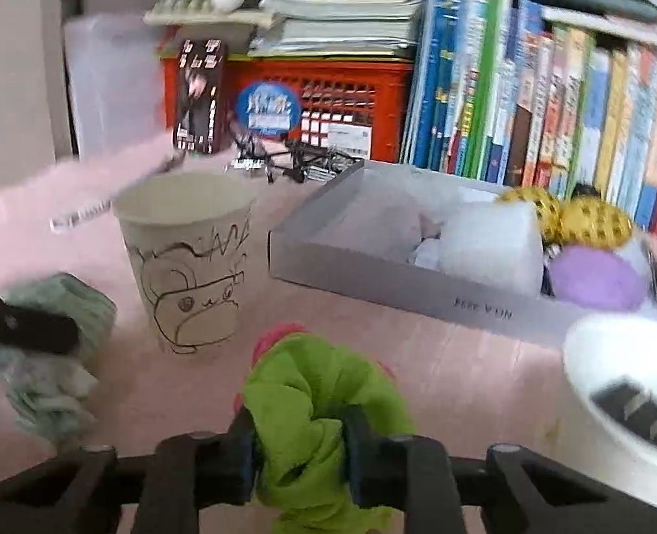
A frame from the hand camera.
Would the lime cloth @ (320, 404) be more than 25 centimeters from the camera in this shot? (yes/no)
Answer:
no
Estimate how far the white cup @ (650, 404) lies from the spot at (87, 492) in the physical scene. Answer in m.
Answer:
0.18 meters
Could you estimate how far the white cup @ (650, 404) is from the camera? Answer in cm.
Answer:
15 centimeters
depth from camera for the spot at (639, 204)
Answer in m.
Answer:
0.53 meters
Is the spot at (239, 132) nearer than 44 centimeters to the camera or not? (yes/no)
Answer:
no
